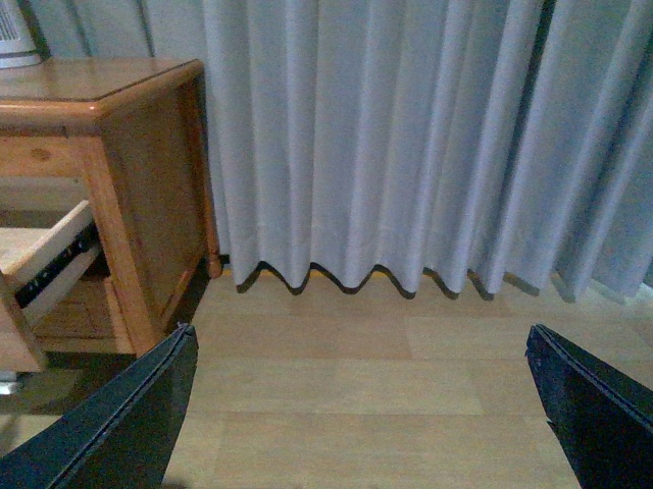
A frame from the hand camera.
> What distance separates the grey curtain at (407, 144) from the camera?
82.7 cm.
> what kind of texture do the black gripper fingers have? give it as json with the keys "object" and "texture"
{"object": "black gripper fingers", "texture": "ribbed"}
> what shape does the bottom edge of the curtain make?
it makes a wavy line.
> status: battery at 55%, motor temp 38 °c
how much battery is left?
55%
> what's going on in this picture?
a brown wooden piece of furniture with a drawer pulled open stands beside a long pale grey-blue curtain on a beige floor, with two black gripper fingers poking in at the bottom.
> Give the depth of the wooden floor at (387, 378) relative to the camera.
77.3 cm.
